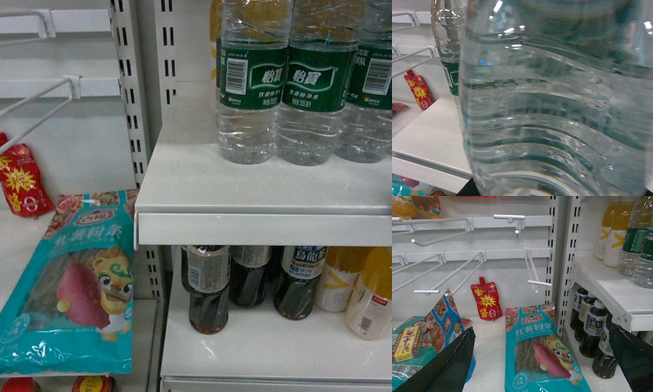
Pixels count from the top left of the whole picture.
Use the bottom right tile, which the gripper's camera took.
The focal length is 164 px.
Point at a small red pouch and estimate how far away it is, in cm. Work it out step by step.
Pixel: (487, 303)
Edges: (480, 276), (493, 319)
Span in the image = √((493 - 480)² + (319 - 276)²) = 45 px
Real span ≈ 17.8 cm
Distance from the camera = focal length · real span / span in the image = 164 · 17.8 / 45 = 64.9 cm
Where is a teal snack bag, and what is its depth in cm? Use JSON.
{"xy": [542, 359], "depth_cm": 43.3}
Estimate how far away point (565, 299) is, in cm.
68.2
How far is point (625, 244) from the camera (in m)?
0.398
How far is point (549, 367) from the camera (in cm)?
41.3
